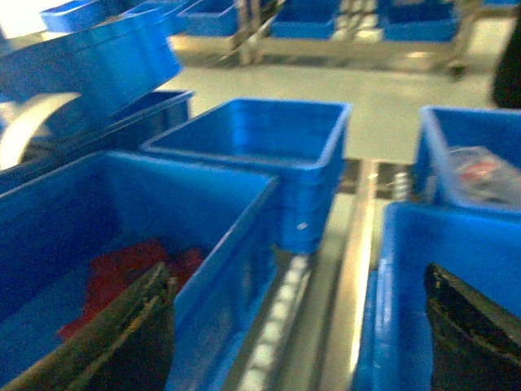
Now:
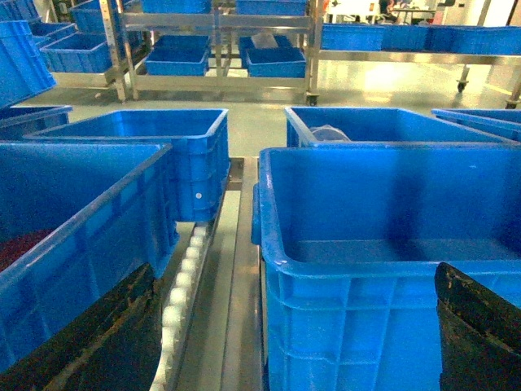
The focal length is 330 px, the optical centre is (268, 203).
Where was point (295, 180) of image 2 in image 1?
[423, 245]
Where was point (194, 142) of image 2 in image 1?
[304, 172]
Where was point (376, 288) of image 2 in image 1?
out of view
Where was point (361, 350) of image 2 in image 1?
out of view
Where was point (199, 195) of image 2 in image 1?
[303, 226]
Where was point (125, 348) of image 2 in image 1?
on the gripper
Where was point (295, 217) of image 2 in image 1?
[414, 285]
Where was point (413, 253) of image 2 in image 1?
out of view
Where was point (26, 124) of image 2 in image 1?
[151, 115]
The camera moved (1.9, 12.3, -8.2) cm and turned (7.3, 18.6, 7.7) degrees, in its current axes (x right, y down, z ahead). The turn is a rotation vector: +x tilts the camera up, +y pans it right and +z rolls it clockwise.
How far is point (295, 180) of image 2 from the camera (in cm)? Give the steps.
In image 1: (423, 245)
Lens distortion: small
Without the rotation = (423, 245) rotated by (-7.3, -18.6, -7.7) degrees = (314, 270)
Disparity in y = 270 - 180 = 90 px
Pixels from centre = 270 - 203 = 67 px
Depth = (focal length * move down - pixels from centre * move ahead) / disparity = (330 * 12.3 - 67 * (-8.2)) / 90 = (4059 - (-549.4)) / 90 = 4608.4 / 90 = 51.2 cm
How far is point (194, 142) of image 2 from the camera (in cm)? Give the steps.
In image 1: (304, 172)
Lens distortion: small
Without the rotation = (304, 172) rotated by (-7.3, -18.6, -7.7) degrees = (194, 217)
Disparity in y = 217 - 142 = 75 px
Pixels from centre = 217 - 203 = 14 px
Depth = (focal length * move down - pixels from centre * move ahead) / disparity = (330 * 12.3 - 14 * (-8.2)) / 75 = (4059 - (-114.8)) / 75 = 4173.8 / 75 = 55.7 cm
